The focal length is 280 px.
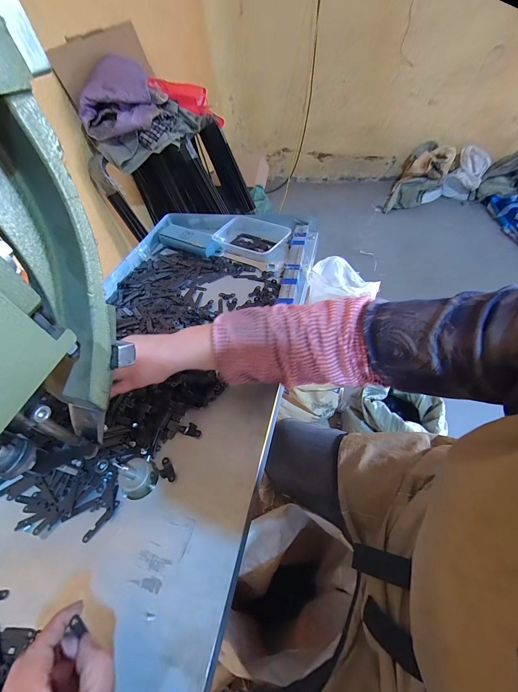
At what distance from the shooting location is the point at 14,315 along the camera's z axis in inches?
6.72

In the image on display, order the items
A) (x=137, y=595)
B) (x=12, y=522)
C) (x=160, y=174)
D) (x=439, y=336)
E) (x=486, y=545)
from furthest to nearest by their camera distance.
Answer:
(x=160, y=174)
(x=12, y=522)
(x=137, y=595)
(x=439, y=336)
(x=486, y=545)

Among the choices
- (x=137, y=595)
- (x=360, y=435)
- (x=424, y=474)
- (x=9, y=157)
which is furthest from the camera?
(x=360, y=435)

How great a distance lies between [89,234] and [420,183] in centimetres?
256.8

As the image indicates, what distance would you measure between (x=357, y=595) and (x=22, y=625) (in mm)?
445

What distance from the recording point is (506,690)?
175mm

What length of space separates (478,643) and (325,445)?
1.162 feet

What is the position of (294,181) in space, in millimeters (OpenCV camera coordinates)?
(308, -1427, 2459)

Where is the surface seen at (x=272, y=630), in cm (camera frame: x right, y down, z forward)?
(3.4, 73.6, 73.3)

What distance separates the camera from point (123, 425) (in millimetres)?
403

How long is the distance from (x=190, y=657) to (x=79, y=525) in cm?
18.9

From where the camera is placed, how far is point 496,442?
237mm

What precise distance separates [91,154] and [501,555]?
1672mm

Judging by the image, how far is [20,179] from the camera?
0.185 meters

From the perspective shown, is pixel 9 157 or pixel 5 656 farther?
pixel 5 656

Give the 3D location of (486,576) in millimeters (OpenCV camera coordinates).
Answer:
(162, 164, 202)

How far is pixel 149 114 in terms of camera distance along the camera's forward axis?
3.704 feet

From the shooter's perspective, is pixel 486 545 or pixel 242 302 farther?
pixel 242 302

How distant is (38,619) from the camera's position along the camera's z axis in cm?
29.5

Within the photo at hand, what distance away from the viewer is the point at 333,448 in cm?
54.2

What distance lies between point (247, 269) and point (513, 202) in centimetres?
233.6

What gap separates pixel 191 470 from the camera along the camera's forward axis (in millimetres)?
368

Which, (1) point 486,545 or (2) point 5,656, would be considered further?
(2) point 5,656
